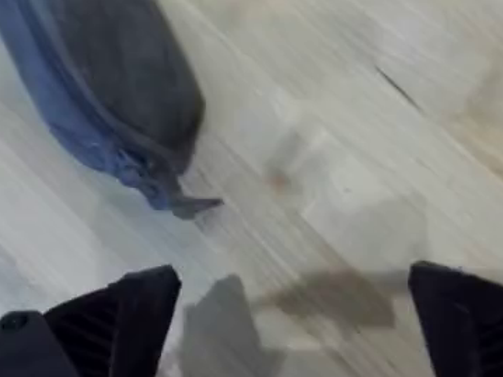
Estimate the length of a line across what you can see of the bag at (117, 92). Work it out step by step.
Real span: about 8.1 cm
Edges: (50, 126), (185, 59)
Apparent span = sqrt((185 - 50)^2 + (126 - 59)^2) = 151 px
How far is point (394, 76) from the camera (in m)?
0.291
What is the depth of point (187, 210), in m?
0.296
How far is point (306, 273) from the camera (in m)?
0.289
